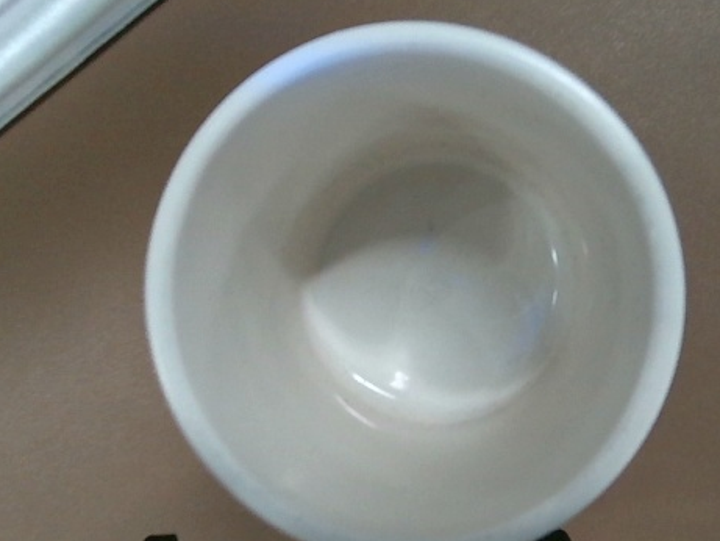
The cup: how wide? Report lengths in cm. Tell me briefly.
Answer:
That'd be about 10.0 cm.
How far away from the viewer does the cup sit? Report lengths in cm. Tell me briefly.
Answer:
Approximately 19.5 cm.
